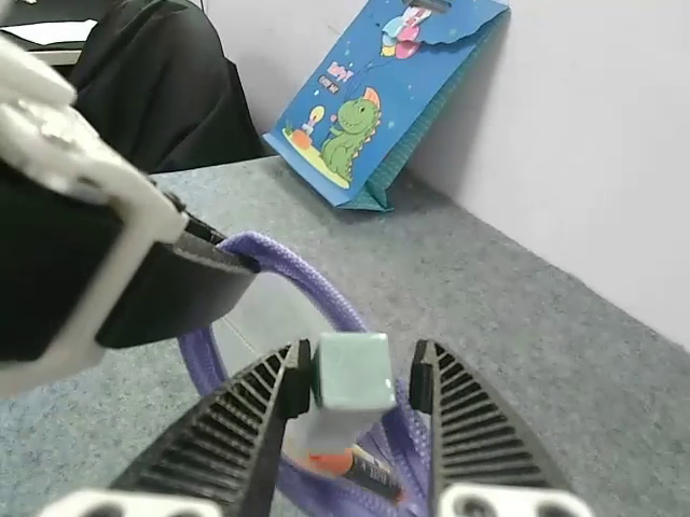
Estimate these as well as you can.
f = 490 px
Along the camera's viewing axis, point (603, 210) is 457 millimetres out.
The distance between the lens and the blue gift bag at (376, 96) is 528 millimetres.
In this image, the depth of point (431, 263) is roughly 468 millimetres.
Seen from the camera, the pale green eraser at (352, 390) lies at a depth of 116 millimetres.
